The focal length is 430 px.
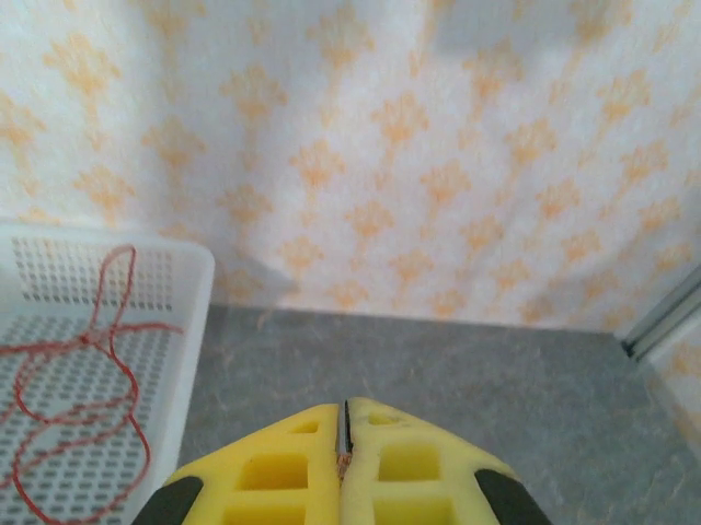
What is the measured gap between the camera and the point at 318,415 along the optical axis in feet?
0.271

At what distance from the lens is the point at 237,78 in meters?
0.381

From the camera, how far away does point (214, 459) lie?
0.220ft

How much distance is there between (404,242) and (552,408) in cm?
29.1

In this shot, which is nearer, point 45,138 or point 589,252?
point 45,138

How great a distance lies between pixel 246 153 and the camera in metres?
0.432

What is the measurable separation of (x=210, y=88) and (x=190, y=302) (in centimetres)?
23.7

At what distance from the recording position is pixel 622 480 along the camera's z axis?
0.499 metres

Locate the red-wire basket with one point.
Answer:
[195, 329]

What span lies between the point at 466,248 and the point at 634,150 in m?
0.209

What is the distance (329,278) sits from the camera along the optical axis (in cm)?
55.8

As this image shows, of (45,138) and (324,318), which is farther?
(324,318)

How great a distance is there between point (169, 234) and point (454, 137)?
331 millimetres

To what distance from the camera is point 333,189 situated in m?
0.469

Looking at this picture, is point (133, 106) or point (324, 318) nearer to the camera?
point (133, 106)

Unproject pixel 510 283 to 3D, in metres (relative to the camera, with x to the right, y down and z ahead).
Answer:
(0.229, 0.028, 0.594)

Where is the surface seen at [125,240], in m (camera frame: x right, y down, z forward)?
(-0.242, -0.026, 0.472)

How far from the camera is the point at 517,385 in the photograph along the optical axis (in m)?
0.571
